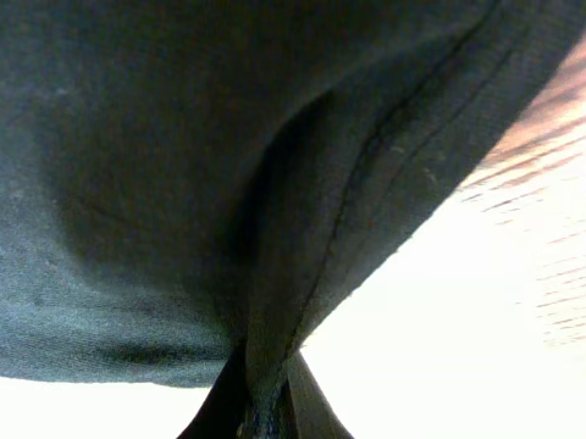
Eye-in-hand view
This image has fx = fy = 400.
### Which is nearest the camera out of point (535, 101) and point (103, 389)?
point (535, 101)

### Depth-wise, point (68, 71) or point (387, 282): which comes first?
point (68, 71)

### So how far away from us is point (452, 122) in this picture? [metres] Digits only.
0.063

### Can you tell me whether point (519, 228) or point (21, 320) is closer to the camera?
point (519, 228)

